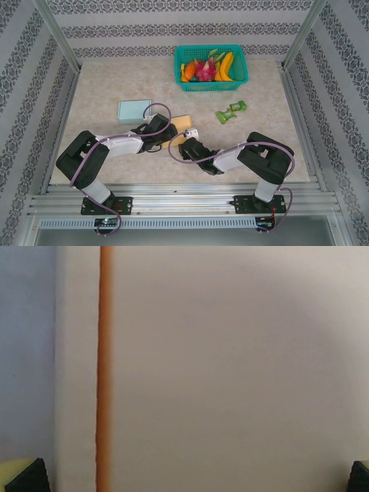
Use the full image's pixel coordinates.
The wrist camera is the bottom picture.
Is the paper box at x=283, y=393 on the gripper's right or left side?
right
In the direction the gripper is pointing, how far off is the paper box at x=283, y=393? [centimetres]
1.3
